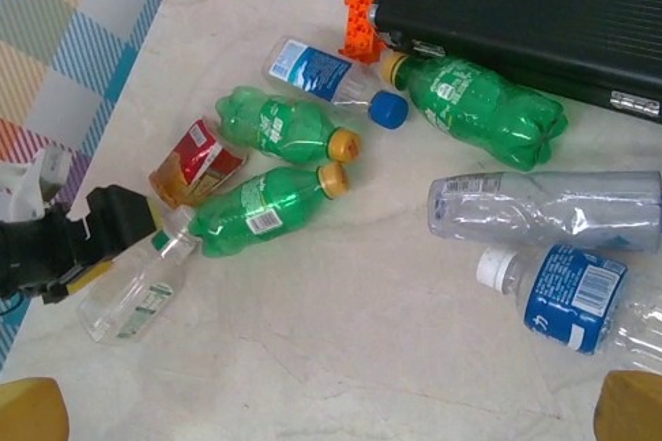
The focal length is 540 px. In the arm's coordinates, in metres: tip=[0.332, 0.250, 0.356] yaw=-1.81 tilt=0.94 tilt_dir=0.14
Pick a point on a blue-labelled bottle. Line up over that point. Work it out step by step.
Blue-labelled bottle: at (572, 296)
Spot straight below the gripper: (548, 415)
Gap right in the picture ≈ 0.032 m
Gap up in the picture ≈ 0.068 m
Picture right, in the arm's axes = (cos(yaw), sin(yaw)) = (cos(-1.81), sin(-1.81)) = (-0.237, -0.972)
Picture up, in the arm's axes = (-sin(yaw), cos(yaw)) = (0.972, -0.237)
Move = gap right × picture right + gap up × picture up = 0.032 × (-0.237, -0.972) + 0.068 × (0.972, -0.237) = (0.059, -0.047) m
Goal = tip + move = (0.332, 0.250) + (0.059, -0.047) = (0.391, 0.203) m
Distance to move = √(0.059² + (-0.047)²) = 0.075 m
Lined up before moving (within 0.02 m)? 0.075 ≥ 0.02, so no
